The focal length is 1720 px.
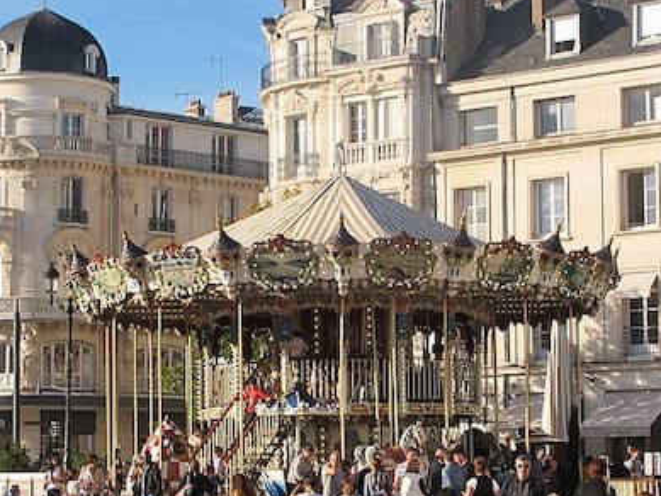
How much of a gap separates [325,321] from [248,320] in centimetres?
148

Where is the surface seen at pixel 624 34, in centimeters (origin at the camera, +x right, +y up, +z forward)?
(811, 589, 4737)

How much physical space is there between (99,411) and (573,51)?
927 inches

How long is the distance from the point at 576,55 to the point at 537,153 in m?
2.93

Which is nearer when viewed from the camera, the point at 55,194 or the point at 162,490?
the point at 162,490

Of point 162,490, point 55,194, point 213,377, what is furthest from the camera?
point 55,194

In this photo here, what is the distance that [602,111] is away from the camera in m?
46.4

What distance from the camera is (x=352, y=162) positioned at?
163 feet

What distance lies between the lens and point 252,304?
27774mm

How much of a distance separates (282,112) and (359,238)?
2453 cm

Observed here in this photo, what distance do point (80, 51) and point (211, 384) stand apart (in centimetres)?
3453

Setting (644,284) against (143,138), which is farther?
(143,138)

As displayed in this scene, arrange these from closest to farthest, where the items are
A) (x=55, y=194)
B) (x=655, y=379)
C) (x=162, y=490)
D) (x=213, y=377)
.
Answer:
(x=162, y=490), (x=213, y=377), (x=655, y=379), (x=55, y=194)

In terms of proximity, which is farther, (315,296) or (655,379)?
(655,379)

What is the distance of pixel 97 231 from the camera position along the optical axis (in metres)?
63.3

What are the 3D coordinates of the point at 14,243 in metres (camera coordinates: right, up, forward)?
(-11.31, 0.15, 61.81)

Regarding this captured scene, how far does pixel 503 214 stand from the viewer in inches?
1881

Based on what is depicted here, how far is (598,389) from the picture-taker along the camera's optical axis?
45.7 meters

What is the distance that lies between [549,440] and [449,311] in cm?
636

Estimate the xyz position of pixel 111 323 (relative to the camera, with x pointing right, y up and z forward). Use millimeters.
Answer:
(-3782, -1305, 29760)

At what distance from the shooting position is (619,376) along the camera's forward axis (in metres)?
45.6

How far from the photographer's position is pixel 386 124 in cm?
4973

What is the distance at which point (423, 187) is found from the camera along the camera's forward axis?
49.1 m
